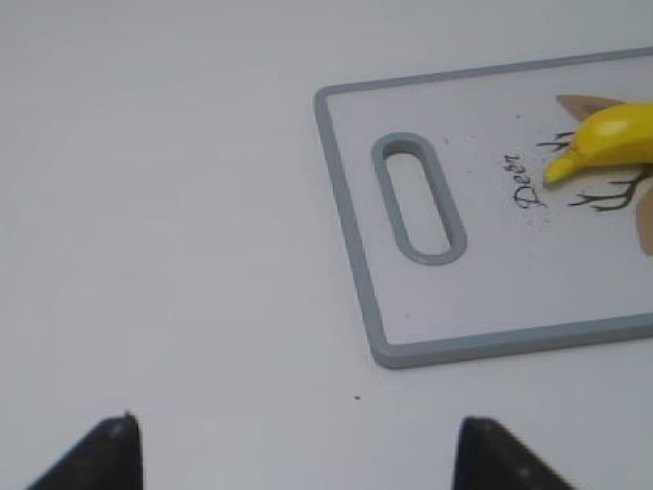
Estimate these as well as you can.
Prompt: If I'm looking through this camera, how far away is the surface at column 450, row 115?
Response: 0.519 metres.

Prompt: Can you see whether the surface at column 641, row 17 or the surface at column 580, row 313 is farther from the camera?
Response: The surface at column 641, row 17.

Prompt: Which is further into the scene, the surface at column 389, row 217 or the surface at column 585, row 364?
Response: The surface at column 389, row 217.

